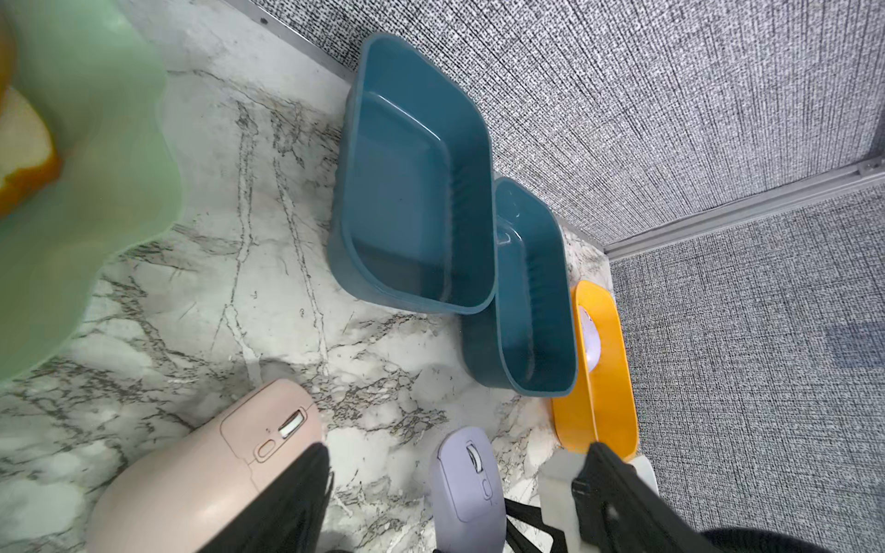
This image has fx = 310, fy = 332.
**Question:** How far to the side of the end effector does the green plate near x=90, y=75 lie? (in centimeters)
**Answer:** Roughly 18.2 cm left.

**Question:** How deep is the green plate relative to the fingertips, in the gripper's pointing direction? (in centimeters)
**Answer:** 12.1 cm ahead.

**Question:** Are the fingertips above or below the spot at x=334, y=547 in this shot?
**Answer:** The fingertips appear above the spot at x=334, y=547 in the shot.

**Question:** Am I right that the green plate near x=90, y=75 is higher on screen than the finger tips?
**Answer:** Yes.

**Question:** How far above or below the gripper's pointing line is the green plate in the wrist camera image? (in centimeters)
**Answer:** Around 10.4 cm up, I think.

